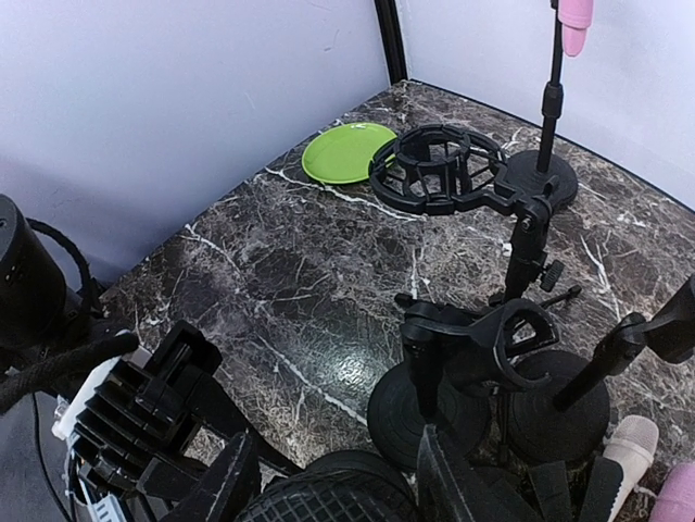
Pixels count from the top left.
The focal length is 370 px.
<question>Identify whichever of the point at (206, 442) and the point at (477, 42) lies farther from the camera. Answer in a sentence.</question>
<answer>Of the point at (206, 442) and the point at (477, 42), the camera is farther from the point at (477, 42).</answer>
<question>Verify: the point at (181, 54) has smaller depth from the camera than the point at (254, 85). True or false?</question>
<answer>True</answer>
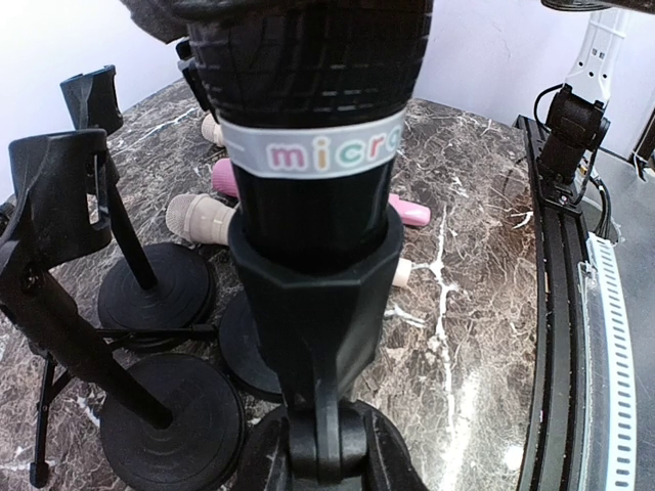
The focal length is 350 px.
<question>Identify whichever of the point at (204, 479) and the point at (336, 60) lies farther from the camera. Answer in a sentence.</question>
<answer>Of the point at (204, 479) and the point at (336, 60), the camera is farther from the point at (204, 479).</answer>
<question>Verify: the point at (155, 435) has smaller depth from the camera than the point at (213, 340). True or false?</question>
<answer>True</answer>
